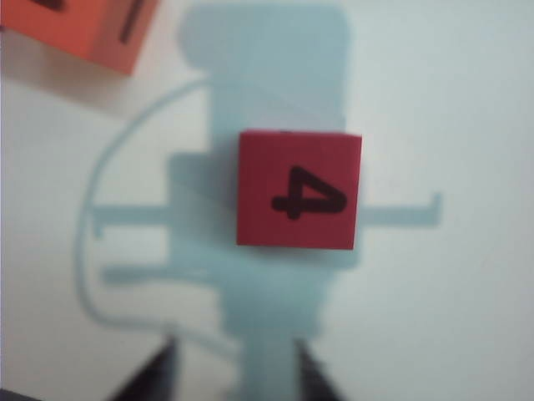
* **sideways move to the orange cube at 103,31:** left 62 mm
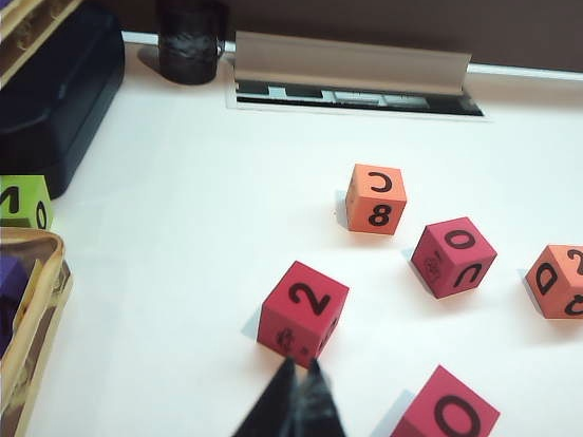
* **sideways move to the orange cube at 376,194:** right 35 mm
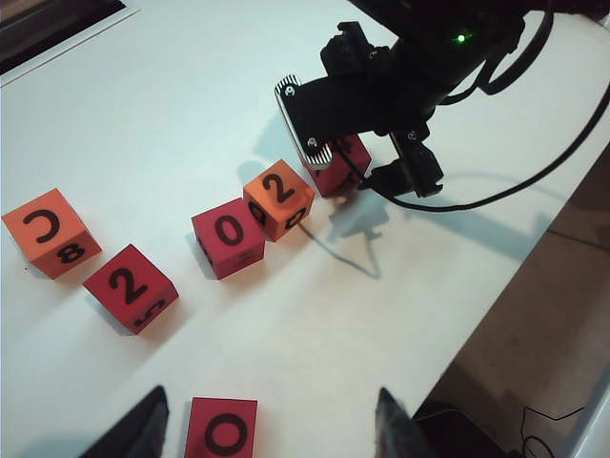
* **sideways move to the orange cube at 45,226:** left 223 mm
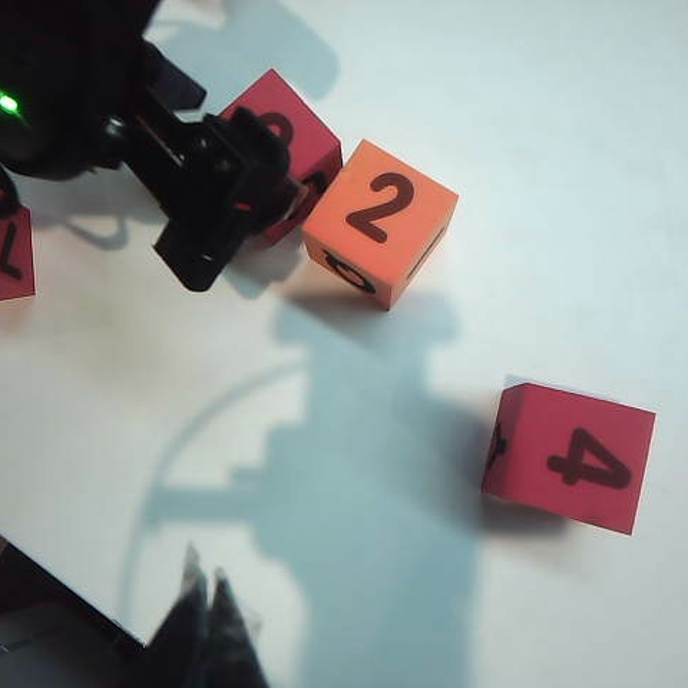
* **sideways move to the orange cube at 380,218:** right 54 mm
